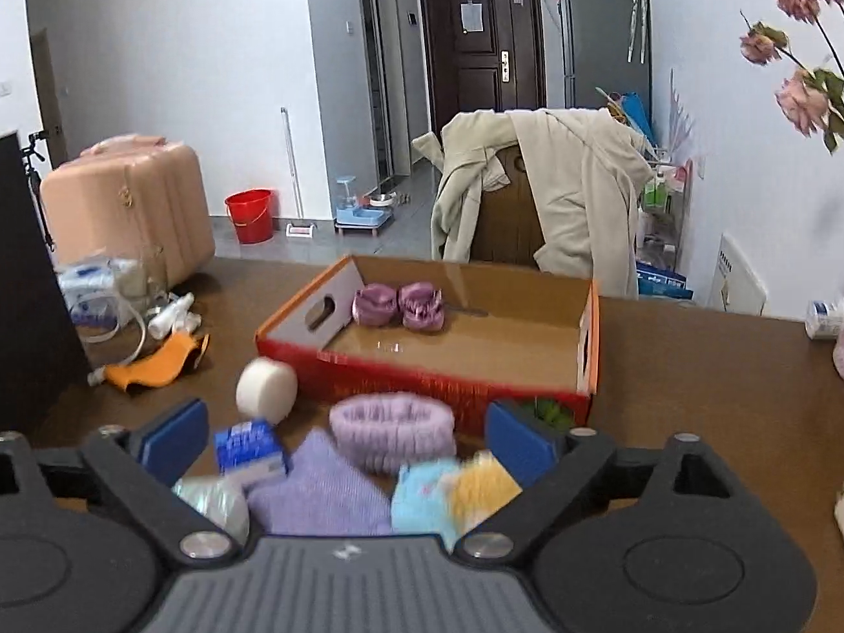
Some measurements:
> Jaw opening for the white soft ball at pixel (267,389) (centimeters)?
About 5.6 cm
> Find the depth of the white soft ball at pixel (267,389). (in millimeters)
About 429 mm
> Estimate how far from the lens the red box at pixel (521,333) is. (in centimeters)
About 54.5 cm
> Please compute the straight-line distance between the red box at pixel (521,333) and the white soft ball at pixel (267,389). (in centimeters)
About 30.4 cm
